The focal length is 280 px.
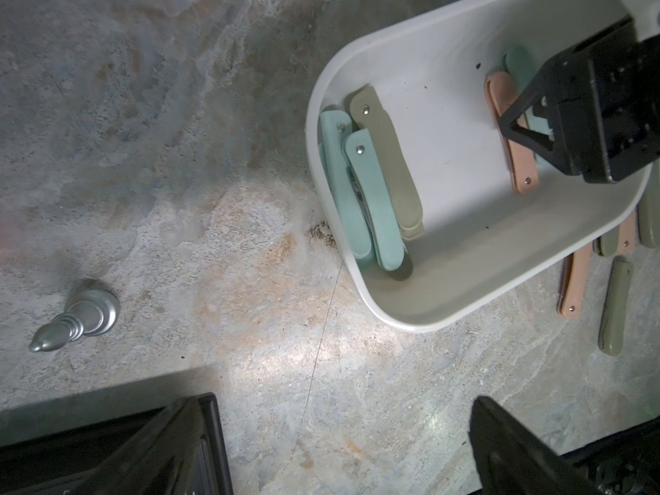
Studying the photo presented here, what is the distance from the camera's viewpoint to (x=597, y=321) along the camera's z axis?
0.30 m

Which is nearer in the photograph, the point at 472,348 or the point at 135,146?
the point at 135,146

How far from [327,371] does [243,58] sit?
228mm

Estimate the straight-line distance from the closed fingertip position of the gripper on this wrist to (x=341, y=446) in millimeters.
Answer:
189

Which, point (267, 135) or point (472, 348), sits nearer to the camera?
point (267, 135)

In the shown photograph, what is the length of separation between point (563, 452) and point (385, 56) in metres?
0.44

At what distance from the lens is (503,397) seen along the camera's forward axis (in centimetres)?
28.4

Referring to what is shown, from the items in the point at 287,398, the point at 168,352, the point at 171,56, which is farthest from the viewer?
the point at 287,398

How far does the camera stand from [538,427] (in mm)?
303

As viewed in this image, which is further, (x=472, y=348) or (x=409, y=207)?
(x=472, y=348)

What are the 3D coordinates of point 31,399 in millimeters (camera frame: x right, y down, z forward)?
(-198, 95, 182)

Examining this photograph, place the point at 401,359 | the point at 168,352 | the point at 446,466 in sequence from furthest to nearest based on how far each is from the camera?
the point at 446,466 > the point at 401,359 > the point at 168,352

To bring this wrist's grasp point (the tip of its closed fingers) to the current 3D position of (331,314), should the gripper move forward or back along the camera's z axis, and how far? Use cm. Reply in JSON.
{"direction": "forward", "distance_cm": 13.2}

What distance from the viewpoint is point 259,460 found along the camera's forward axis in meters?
0.23

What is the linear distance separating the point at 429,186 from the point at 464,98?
72mm

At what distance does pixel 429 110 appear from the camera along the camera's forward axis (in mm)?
222

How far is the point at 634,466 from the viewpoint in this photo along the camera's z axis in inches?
13.06

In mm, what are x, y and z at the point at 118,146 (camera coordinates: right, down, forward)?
(-134, -59, 177)

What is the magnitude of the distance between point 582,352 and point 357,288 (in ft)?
1.03

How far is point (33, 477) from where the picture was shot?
0.517ft

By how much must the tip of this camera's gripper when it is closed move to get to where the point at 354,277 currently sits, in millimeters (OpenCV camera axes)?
(14, -36, 63)

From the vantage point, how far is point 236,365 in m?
0.21

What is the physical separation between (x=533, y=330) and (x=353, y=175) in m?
0.25

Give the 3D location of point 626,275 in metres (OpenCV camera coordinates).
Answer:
(0.317, 0.028, 0.294)

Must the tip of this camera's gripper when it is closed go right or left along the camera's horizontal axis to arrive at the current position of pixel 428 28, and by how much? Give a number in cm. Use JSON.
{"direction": "right", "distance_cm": 5.3}

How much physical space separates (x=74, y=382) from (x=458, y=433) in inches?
12.92

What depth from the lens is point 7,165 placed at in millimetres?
165
